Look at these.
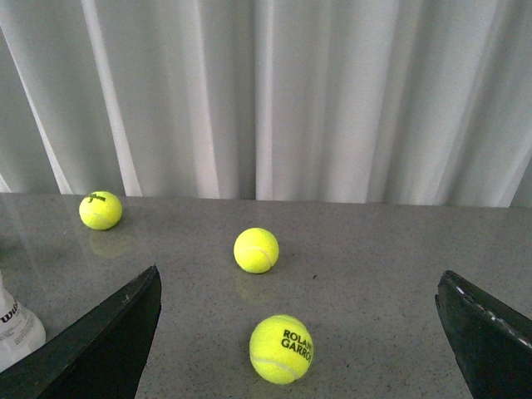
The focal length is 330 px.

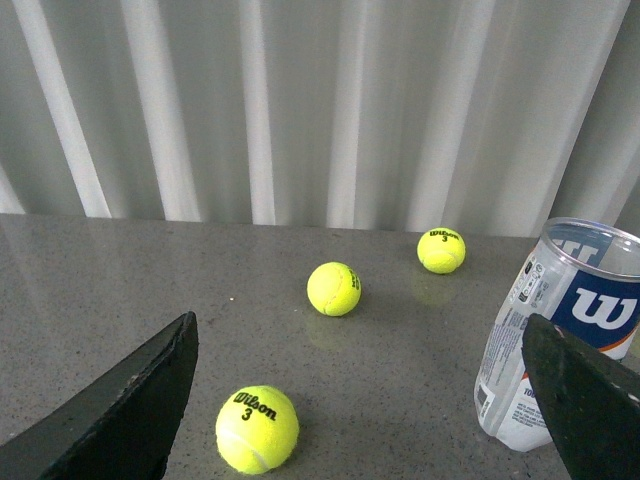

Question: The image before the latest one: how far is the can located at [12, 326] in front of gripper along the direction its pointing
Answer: 16.1 centimetres.

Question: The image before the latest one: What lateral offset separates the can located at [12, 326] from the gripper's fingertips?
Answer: Best guess: 28.1 centimetres to the left.

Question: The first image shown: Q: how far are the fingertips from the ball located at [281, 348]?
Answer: Around 25.4 centimetres, I'd say.

